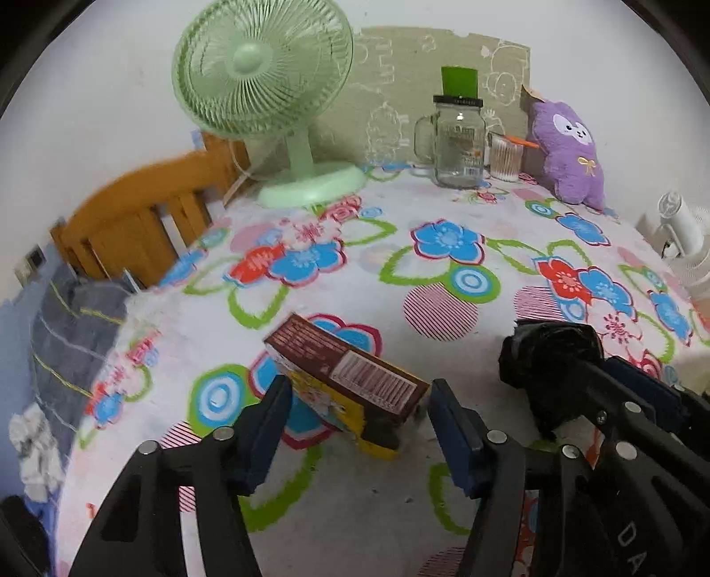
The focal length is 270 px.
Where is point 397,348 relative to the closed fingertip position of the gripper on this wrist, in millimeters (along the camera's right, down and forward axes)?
(25, -11, 39)

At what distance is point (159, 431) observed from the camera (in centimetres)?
13.4

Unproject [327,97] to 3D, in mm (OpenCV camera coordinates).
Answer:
(-35, -241, 240)

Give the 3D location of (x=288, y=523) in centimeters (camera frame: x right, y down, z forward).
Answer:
(-3.4, 10.3, 9.9)

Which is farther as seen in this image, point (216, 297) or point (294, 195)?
point (294, 195)

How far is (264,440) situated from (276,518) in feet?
0.212

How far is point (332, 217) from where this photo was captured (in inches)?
12.27

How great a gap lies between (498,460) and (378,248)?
21.7 centimetres

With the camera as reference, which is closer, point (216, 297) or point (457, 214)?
point (216, 297)

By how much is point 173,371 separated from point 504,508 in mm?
214

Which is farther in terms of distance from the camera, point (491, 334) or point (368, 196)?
point (368, 196)

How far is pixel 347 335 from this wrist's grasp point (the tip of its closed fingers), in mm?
54

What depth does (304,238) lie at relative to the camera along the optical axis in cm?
28.2

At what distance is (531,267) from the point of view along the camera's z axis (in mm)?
213

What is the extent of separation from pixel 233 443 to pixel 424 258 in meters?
0.209

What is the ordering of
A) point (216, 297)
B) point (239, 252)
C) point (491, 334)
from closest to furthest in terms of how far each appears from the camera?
point (491, 334) < point (216, 297) < point (239, 252)

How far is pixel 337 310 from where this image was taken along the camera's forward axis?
199 mm

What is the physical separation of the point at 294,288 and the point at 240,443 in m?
0.163

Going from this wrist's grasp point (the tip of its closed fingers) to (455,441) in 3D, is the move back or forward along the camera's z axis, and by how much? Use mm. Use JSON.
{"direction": "back", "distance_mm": 53}

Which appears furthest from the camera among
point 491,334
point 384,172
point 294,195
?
point 384,172

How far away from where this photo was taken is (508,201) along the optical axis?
316 millimetres

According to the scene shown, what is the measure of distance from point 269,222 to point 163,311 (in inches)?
6.80

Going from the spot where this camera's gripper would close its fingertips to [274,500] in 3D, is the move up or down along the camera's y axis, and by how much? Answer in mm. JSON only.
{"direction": "down", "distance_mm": 60}

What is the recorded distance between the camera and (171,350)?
0.606 feet

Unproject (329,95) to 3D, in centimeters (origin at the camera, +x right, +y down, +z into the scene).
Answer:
(-3.3, -24.4, 23.9)

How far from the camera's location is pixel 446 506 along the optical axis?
0.099 meters

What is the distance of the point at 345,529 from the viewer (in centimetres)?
9.7
